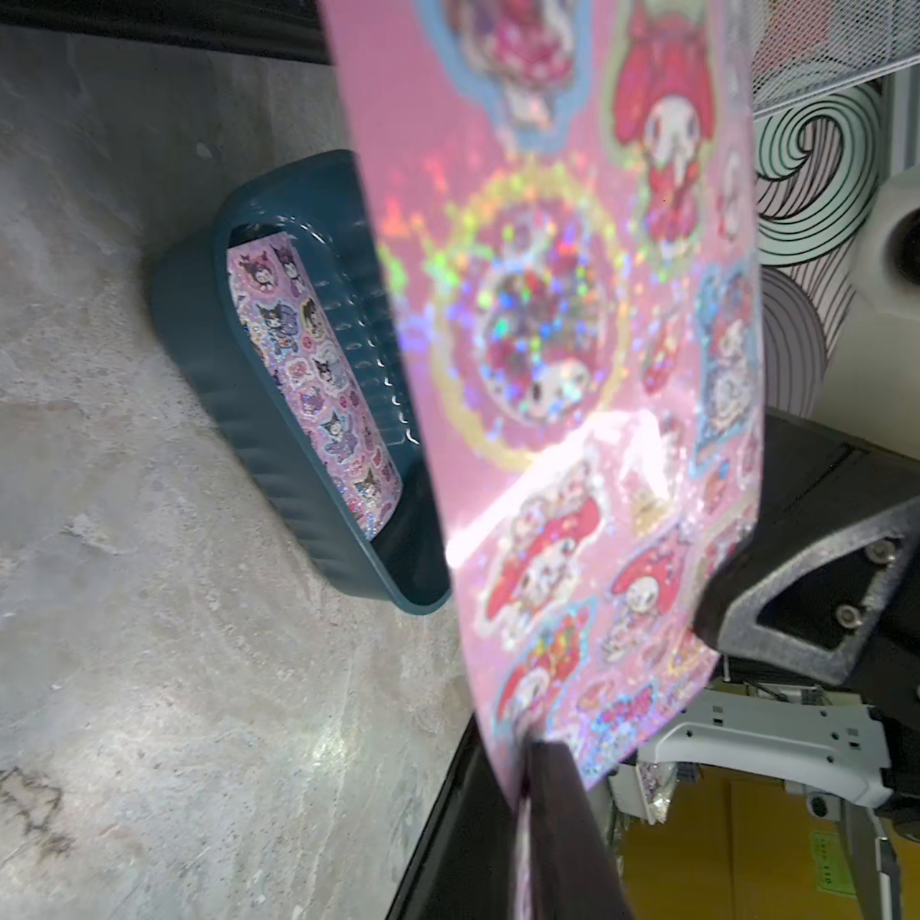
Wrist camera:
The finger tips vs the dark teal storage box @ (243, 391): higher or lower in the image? lower
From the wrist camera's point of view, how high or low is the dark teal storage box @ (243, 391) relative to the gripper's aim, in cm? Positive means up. +1.0
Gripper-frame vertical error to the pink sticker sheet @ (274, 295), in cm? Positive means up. +3.8
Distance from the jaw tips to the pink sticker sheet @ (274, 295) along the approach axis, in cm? 24.0
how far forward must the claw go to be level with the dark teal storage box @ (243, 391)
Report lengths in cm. 16.5
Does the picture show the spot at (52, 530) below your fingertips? no
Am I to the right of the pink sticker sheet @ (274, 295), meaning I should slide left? yes
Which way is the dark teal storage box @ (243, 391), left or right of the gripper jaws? left
